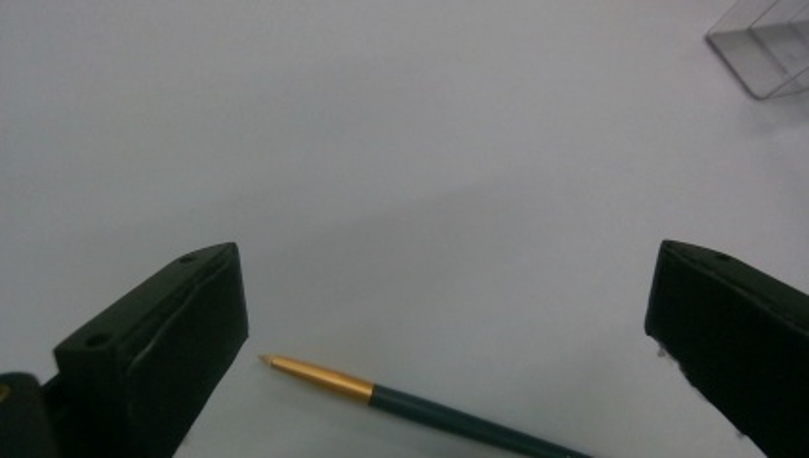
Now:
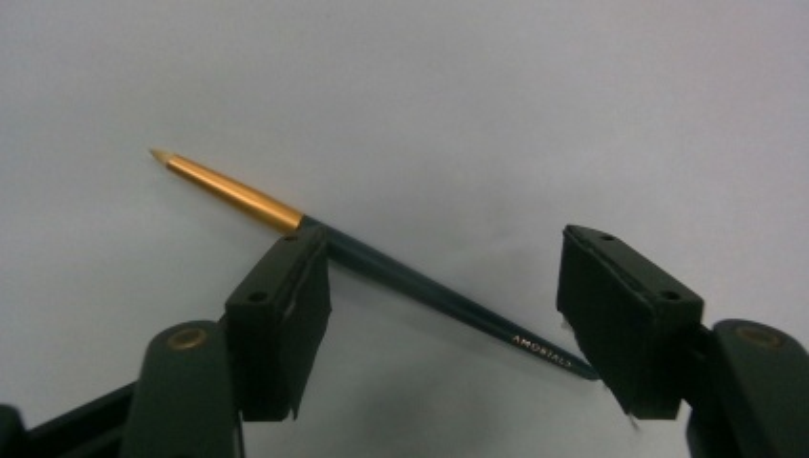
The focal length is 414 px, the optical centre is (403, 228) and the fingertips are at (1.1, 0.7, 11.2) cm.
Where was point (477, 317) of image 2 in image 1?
[531, 446]
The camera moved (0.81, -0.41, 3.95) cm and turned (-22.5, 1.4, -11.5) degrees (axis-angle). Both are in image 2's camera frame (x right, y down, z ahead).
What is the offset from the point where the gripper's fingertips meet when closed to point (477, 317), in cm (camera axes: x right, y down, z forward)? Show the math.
Match in image 1: (531, 446)
Lens distortion: small
Corrected for the turn = (531, 446) rotated by (22.5, -1.4, 11.5) degrees = (480, 283)
Disparity in y = 283 - 317 = -34 px
Pixels from centre = 283 - 228 = 55 px
Depth = (focal length * move down - pixels from centre * move ahead) / disparity = (414 * (-0.41) - 55 * 3.95) / (-34) = (-169.74 - 217.25) / (-34) = -386.99 / (-34) = 11.4 cm
Right of the camera = (x - centre x) * depth / focal length = (477 - 403) * 11.4 / 414 = 2.0 cm
Down from the camera = (y - centre y) * depth / focal length = (317 - 228) * 11.4 / 414 = 2.5 cm
From the fingertips = (right, down, depth) - fingertips = (2.0, 2.5, 11.4) - (1.1, 0.7, 11.2) = (0.9, 1.8, 0.2) cm
If I closed now, would that point be between the fingertips? maybe
